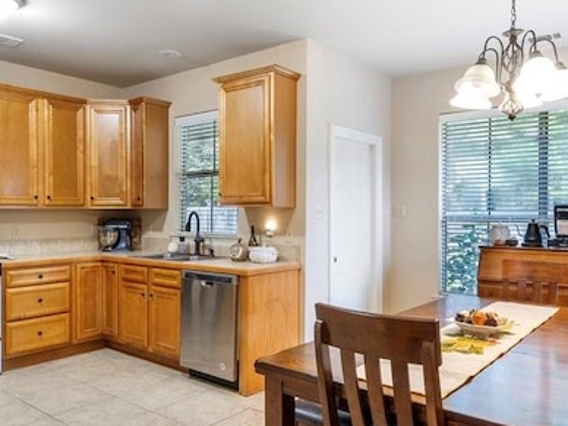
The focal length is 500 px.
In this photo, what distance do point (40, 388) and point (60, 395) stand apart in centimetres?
26

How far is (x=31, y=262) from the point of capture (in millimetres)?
4148

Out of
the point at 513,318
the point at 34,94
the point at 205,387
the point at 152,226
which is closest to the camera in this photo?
the point at 513,318

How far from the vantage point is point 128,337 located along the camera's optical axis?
443cm

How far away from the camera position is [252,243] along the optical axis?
14.1 feet

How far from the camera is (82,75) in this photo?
17.0 ft

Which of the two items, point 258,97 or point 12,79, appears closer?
point 258,97

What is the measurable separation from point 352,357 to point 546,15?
127 inches

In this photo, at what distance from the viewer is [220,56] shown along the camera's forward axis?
453 centimetres

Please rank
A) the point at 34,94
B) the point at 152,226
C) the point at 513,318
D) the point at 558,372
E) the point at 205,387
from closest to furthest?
the point at 558,372
the point at 513,318
the point at 205,387
the point at 34,94
the point at 152,226

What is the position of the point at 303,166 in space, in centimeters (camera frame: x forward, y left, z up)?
(404, -16, 37)

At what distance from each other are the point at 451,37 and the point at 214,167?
2.36 metres

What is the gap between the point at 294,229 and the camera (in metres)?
4.09

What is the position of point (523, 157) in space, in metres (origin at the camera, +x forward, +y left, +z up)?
(4.47, -2.13, 0.49)

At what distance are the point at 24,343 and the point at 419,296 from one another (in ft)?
11.8

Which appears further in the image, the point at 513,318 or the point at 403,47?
the point at 403,47

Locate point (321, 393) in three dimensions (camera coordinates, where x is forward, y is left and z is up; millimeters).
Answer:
(1524, -115, -555)

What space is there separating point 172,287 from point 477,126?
314 cm

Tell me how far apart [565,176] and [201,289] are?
317 cm

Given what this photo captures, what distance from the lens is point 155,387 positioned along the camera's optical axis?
3.71 metres

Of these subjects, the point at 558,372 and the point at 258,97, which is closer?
the point at 558,372

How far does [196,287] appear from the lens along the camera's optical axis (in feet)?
12.5

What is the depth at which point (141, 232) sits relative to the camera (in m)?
5.45
